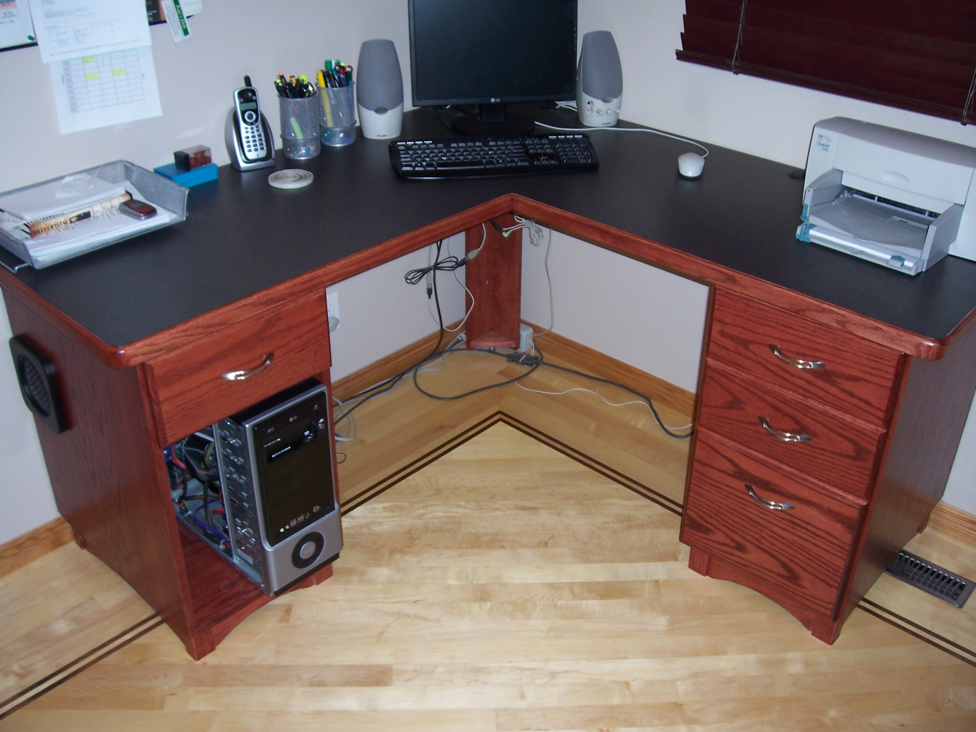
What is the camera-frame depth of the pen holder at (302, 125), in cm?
218.0
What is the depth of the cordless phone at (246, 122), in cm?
210.5
